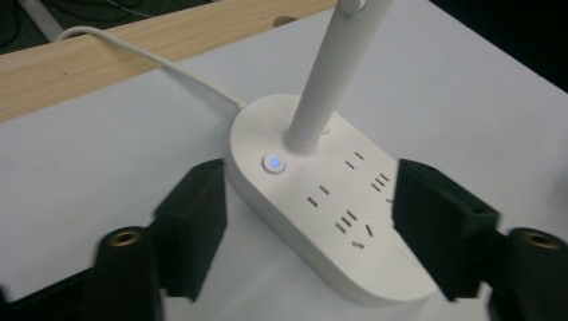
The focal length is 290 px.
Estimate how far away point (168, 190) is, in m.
0.203
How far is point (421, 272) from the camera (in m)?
0.180
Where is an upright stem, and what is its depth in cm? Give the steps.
Location: (331, 74)
Edge pixels: (315, 62), (350, 80)
Span in pixels = sqrt((350 - 315)^2 + (80 - 62)^2) = 39 px
True span ≈ 2.1 cm
Distance from the camera = focal length * true span / span in pixels = 290 * 2.1 / 39 = 15.6 cm
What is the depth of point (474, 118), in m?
0.328
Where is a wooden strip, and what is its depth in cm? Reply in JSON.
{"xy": [133, 51], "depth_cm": 27.7}
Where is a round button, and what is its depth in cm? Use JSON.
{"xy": [272, 163], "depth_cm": 19.5}
